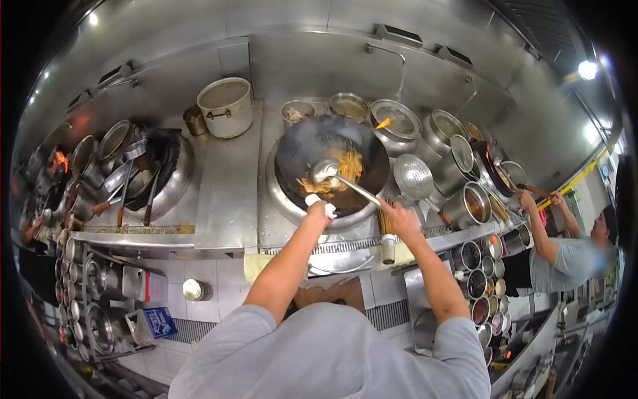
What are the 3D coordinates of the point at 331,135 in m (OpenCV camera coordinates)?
(0.044, -0.299, 0.922)

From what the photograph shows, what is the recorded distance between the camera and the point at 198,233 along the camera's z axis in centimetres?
73.3

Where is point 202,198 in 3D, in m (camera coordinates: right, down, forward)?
(-0.537, -0.006, 0.809)

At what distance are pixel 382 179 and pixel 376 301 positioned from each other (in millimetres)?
1181

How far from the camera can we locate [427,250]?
472 millimetres

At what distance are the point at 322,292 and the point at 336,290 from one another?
11.1cm

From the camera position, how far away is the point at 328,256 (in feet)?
2.72

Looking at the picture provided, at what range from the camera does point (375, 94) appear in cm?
111.6

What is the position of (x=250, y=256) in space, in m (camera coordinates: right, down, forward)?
(-0.272, 0.216, 0.720)

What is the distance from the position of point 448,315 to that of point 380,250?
18.19 inches

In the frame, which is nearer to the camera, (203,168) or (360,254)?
(360,254)

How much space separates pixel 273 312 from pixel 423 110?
179.4cm

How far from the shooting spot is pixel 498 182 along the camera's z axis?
107.9 centimetres

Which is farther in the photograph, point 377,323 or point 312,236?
point 377,323

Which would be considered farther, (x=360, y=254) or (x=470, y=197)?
(x=470, y=197)

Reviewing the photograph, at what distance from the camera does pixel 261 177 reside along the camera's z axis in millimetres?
926

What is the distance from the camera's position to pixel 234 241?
0.74m

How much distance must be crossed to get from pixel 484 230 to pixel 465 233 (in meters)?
0.23

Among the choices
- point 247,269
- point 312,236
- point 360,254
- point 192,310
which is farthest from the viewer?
point 192,310

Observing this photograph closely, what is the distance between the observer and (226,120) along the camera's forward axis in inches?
33.50

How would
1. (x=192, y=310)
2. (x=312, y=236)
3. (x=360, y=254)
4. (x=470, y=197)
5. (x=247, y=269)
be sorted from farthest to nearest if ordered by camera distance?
1. (x=192, y=310)
2. (x=470, y=197)
3. (x=360, y=254)
4. (x=247, y=269)
5. (x=312, y=236)

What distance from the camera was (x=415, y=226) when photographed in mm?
540

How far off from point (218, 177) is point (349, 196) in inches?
23.89
